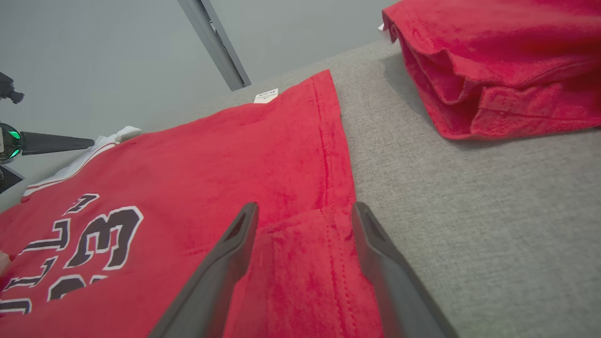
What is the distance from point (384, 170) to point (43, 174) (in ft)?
1.710

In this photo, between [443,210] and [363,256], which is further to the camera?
[443,210]

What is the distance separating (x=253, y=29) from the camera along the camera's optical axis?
546 mm

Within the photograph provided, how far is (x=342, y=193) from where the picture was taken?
4.91 inches

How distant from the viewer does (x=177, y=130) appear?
0.233m

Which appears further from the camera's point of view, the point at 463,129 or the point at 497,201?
the point at 463,129

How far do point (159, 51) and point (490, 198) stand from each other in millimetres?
740

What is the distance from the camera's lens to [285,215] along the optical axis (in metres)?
0.128

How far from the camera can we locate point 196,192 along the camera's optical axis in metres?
0.159

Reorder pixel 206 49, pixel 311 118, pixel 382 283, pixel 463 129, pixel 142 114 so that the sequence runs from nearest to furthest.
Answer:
pixel 382 283, pixel 463 129, pixel 311 118, pixel 206 49, pixel 142 114

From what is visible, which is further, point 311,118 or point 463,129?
point 311,118

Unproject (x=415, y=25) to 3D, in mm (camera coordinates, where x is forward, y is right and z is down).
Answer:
(141, 72, -101)

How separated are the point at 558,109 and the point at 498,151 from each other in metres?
0.034

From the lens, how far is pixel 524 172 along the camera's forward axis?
105mm

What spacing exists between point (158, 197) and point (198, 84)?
594 mm

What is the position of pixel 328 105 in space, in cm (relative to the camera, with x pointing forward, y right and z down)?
(18.1, 2.2, -6.4)

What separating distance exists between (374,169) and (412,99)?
72 mm

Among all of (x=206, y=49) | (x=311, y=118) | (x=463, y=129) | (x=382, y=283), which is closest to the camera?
(x=382, y=283)

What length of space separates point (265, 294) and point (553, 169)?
0.471 ft

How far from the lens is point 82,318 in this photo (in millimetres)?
113

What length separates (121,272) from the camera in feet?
0.428

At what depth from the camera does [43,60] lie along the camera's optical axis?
57.7cm

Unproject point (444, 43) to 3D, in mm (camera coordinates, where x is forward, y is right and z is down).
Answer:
(128, 82, -81)
